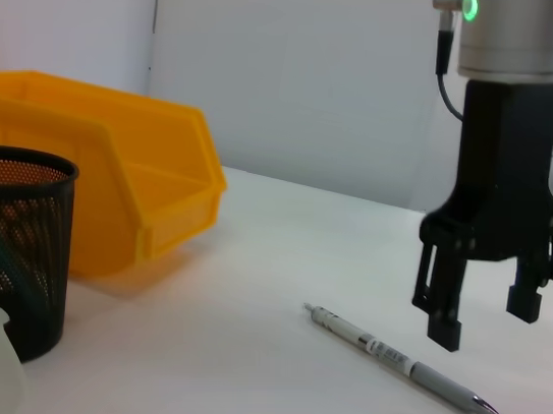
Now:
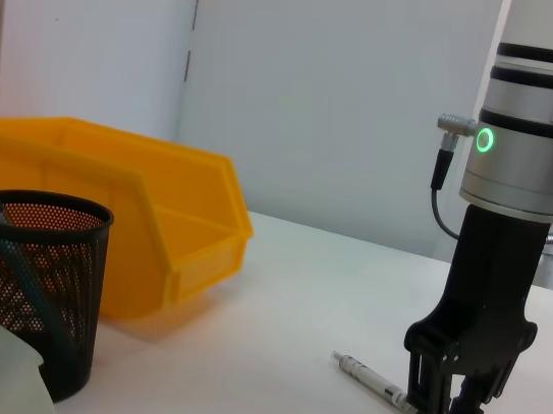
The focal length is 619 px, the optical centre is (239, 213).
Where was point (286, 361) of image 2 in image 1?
[262, 313]
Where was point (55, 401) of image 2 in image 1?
[24, 360]
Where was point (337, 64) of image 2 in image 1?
[310, 12]
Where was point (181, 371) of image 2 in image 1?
[156, 327]
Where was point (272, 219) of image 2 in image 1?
[246, 173]
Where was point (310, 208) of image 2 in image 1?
[284, 161]
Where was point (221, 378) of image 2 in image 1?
[196, 332]
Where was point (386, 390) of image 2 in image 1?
[360, 338]
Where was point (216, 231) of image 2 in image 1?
[188, 185]
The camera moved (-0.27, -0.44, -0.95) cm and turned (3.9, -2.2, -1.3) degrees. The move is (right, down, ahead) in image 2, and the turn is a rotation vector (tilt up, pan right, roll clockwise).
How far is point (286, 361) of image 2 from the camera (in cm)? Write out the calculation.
Match in image 1: (262, 313)
Lens distortion: small
With the camera's turn undone = (262, 313) rotated by (-3.9, 2.2, 1.3) degrees = (284, 358)
Shift in y = 358 - 361 = -3 px, too small to triangulate
Depth ≈ 45.1 cm
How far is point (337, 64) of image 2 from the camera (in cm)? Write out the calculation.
Match in image 1: (310, 12)
Lens distortion: small
With the camera's turn undone = (310, 12) rotated by (-3.9, 2.2, 1.3) degrees = (337, 59)
Shift in y = 59 - 64 = -5 px, too small to triangulate
Depth ≈ 83.7 cm
